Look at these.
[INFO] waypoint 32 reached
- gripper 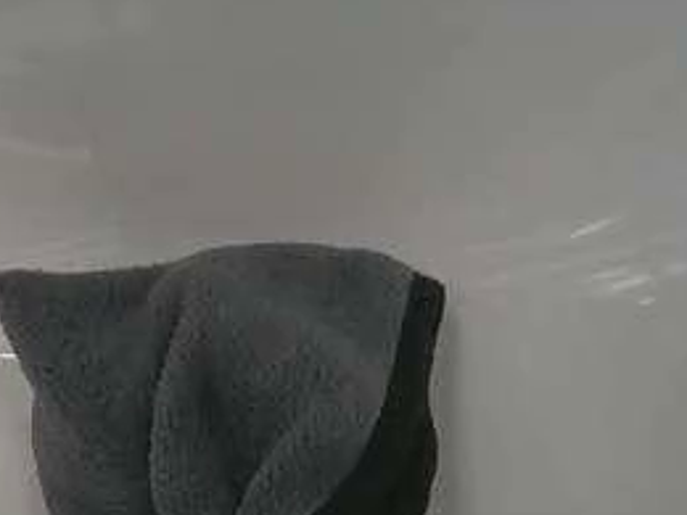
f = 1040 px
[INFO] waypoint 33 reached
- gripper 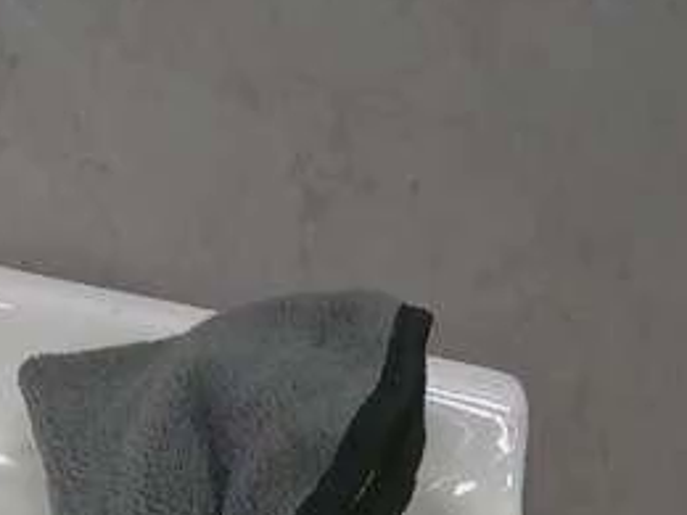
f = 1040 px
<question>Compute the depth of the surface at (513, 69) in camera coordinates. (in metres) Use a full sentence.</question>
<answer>Measured from the camera, the surface at (513, 69) is 0.311 meters away.</answer>
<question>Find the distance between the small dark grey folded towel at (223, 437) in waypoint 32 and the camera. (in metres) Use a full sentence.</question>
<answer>Relative to the camera, the small dark grey folded towel at (223, 437) in waypoint 32 sits at a depth of 0.180 meters.</answer>
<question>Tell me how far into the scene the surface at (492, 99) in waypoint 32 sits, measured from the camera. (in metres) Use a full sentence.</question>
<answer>Seen from the camera, the surface at (492, 99) in waypoint 32 lies at a depth of 0.233 meters.</answer>
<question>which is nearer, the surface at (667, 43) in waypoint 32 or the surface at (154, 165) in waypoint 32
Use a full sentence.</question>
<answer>Out of the surface at (667, 43) in waypoint 32 and the surface at (154, 165) in waypoint 32, closest to the camera is the surface at (667, 43) in waypoint 32.</answer>
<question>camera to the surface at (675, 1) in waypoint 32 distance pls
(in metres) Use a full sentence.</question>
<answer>From the lens, the surface at (675, 1) in waypoint 32 is about 0.217 meters away.</answer>
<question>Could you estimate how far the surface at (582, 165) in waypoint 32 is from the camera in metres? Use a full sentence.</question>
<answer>The z-distance from the camera to the surface at (582, 165) in waypoint 32 is 0.233 meters.</answer>
